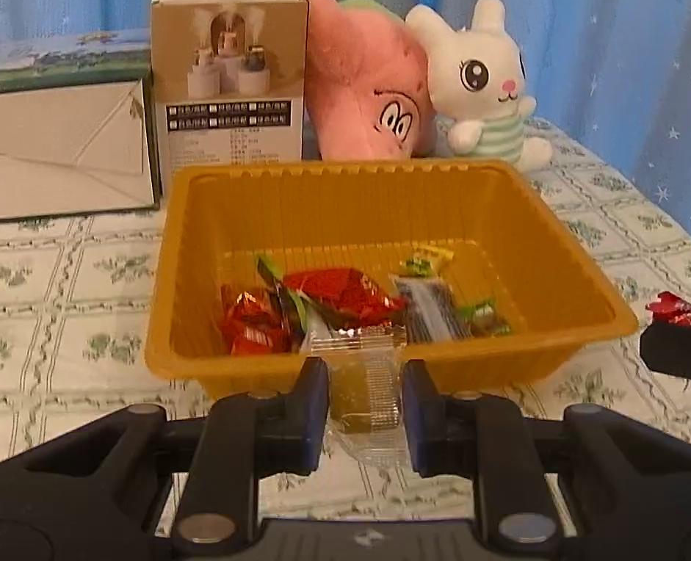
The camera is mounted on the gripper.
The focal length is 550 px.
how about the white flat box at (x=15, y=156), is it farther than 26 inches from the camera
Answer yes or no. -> no
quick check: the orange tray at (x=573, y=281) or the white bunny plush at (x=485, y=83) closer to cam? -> orange tray
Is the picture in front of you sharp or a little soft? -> The picture is a little soft, with fine details slightly smeared.
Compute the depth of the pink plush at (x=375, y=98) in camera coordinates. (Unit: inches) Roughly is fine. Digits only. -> 19
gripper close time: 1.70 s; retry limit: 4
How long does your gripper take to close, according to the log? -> 1.70 s
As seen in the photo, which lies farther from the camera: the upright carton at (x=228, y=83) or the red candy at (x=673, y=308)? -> upright carton
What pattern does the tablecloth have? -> The tablecloth has a grid of lines with small green floral sprigs.
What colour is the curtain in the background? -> The curtain is blue.
